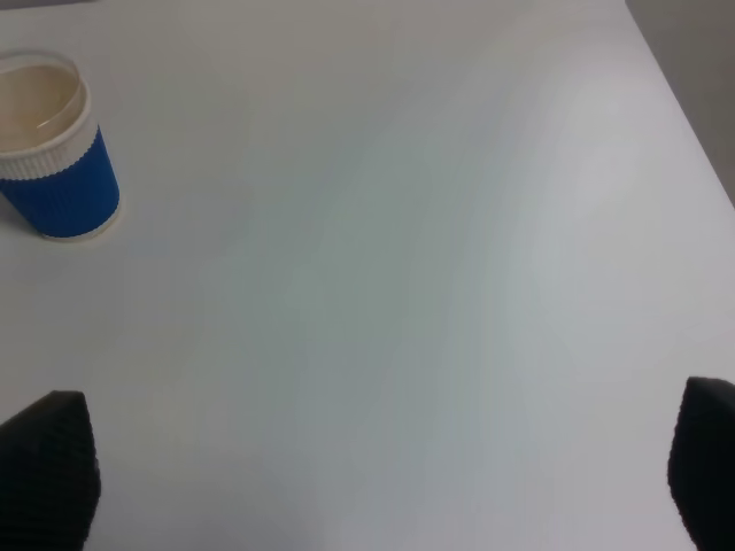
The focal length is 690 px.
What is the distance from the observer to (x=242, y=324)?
1.321 feet

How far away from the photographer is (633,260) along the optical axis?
0.427 metres

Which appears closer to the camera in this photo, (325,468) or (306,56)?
(325,468)

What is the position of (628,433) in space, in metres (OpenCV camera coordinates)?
(0.136, 0.079, 0.360)

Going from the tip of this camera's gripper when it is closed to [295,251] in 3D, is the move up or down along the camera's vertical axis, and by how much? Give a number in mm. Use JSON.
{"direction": "up", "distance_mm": 48}

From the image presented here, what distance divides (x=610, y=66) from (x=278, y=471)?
39.5cm

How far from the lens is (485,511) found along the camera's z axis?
0.337 meters

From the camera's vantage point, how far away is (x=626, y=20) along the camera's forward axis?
56.9 centimetres

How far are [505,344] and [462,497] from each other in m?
0.093

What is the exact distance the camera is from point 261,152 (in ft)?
1.598

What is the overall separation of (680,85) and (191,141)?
0.576 meters

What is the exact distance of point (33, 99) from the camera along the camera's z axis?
0.407m

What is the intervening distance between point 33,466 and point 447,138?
42.8 centimetres

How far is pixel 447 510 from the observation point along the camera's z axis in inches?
13.30

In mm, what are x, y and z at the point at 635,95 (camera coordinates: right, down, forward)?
(200, -136, 515)

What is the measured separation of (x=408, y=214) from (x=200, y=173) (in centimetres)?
14.6

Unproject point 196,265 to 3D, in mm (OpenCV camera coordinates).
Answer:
(-104, -9, 429)

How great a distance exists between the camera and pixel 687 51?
2.479ft

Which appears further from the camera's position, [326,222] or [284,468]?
[326,222]

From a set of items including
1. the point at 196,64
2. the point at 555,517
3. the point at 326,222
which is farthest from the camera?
the point at 196,64

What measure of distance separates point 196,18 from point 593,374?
428 mm

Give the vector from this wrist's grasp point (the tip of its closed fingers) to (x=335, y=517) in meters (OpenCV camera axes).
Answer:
(-0.019, 0.084, 0.217)

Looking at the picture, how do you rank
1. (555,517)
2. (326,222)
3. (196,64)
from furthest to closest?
(196,64)
(326,222)
(555,517)

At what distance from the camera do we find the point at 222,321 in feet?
1.326

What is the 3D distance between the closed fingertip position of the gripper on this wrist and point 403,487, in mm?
237

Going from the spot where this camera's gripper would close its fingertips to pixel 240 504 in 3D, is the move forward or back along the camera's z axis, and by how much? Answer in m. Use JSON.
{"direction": "forward", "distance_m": 0.221}

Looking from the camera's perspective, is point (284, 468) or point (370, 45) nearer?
point (284, 468)
